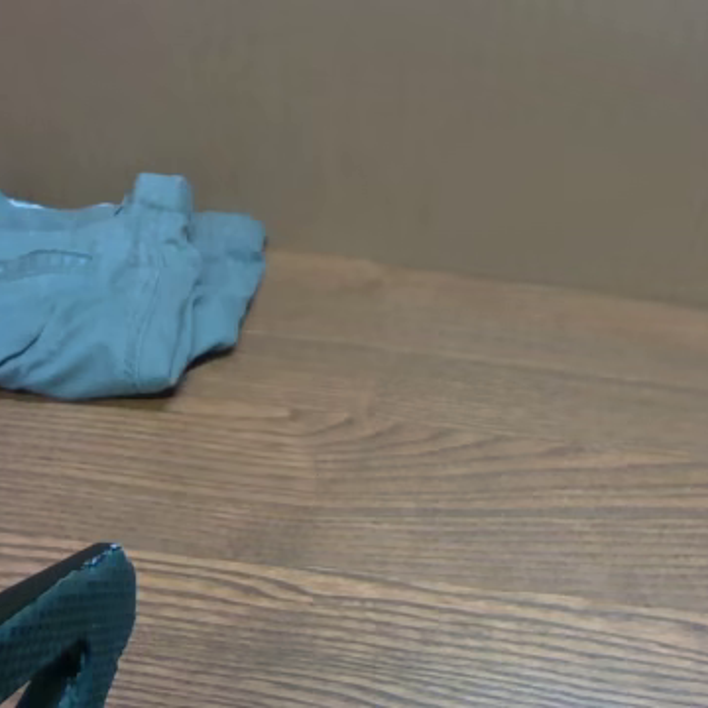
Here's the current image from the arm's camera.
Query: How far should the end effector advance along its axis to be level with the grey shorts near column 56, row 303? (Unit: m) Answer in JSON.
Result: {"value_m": 0.310}
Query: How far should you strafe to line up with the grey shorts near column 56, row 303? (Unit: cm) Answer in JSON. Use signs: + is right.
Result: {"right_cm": -24.7}
